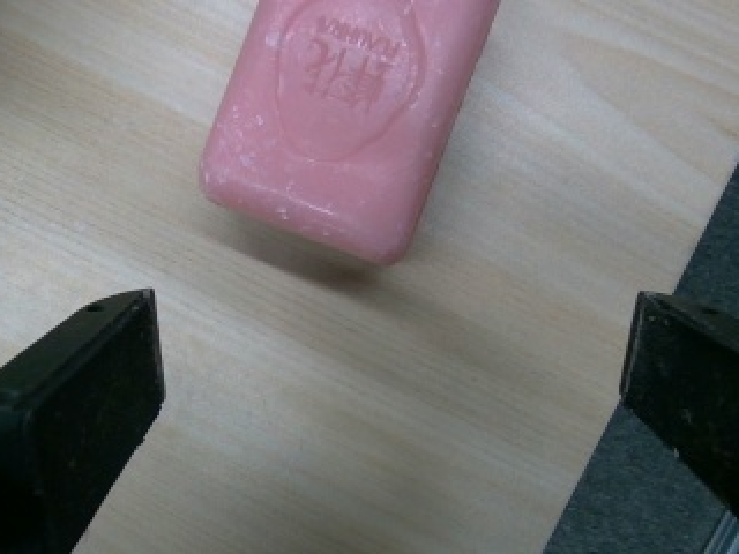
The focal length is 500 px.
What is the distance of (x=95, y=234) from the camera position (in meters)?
0.142

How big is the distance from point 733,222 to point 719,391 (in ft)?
3.368

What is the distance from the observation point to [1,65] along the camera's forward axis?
5.51 inches

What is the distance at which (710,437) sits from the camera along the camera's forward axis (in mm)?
77

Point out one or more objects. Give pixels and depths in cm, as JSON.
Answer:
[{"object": "soap", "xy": [352, 116], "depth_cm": 11.3}]

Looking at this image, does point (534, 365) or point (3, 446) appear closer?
point (3, 446)

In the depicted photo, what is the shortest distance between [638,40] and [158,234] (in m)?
0.147

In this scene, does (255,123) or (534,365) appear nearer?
(255,123)

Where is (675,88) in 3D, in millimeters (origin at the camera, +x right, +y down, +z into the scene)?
(86, -53, 143)

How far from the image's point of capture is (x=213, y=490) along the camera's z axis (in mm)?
145

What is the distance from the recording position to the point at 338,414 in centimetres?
14.5

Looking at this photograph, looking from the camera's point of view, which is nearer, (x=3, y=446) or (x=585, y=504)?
(x=3, y=446)

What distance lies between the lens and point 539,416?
0.480 ft

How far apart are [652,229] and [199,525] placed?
15.6 centimetres

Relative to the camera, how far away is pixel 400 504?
0.146m

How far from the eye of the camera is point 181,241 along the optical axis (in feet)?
0.468

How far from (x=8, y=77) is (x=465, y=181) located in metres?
0.136

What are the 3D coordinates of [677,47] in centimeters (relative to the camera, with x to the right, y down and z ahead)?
(8.6, -6.4, 14.3)
